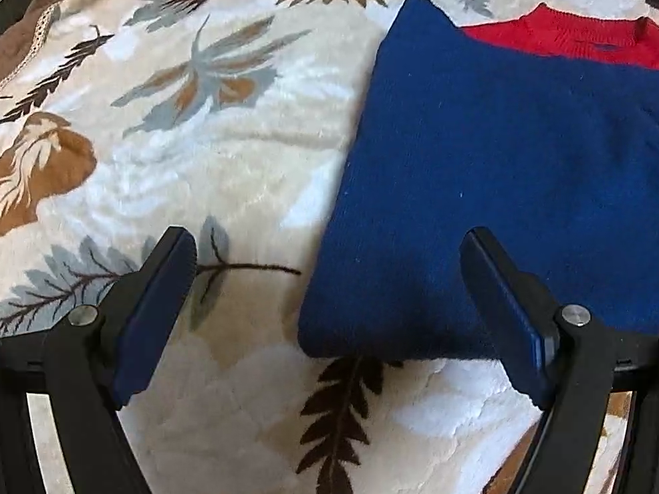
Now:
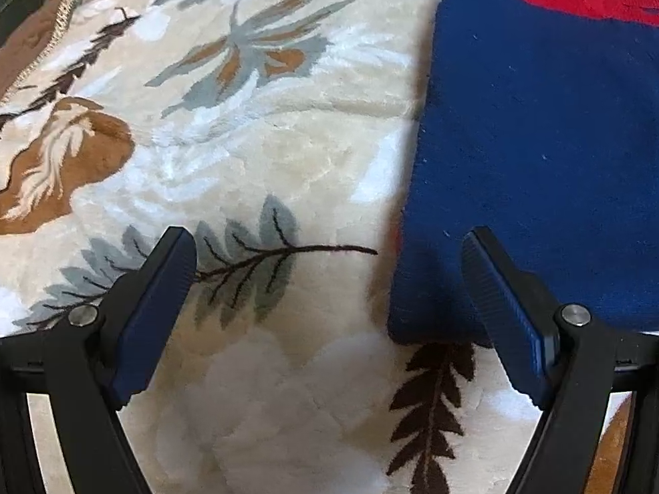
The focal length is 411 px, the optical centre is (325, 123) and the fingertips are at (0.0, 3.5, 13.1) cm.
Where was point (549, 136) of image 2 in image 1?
[470, 172]
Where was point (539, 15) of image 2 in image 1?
[484, 51]
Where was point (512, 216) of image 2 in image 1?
[422, 247]
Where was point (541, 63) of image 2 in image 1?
[474, 101]
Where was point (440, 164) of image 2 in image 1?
[358, 196]
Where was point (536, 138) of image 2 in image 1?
[456, 174]
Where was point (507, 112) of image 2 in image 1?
[431, 148]
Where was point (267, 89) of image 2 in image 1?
[216, 116]
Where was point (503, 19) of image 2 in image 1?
[445, 55]
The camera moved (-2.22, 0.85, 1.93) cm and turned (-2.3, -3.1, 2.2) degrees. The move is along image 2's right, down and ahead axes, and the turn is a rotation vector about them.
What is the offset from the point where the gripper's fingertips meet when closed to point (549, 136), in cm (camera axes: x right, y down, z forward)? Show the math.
Same point in image 1: (470, 172)
Lens distortion: too large to triangulate
Estimated depth: about 17.3 cm
Right of the camera: about 10.6 cm
Down from the camera: about 0.7 cm
Offset = (right, down, depth) - fingertips = (10.6, 0.7, 17.3) - (0.0, 3.5, 13.1) = (10.6, -2.8, 4.2) cm
Would closing now pinch that exact spot? no
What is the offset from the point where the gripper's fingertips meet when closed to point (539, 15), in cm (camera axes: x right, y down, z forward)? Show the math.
Same point in image 1: (484, 51)
Lens distortion: too large to triangulate
Estimated depth: about 24.9 cm
Right of the camera: about 14.8 cm
Down from the camera: about -7.4 cm
Offset = (right, down, depth) - fingertips = (14.8, -7.4, 24.9) - (0.0, 3.5, 13.1) = (14.8, -10.9, 11.8) cm
Would closing now pinch that exact spot? no
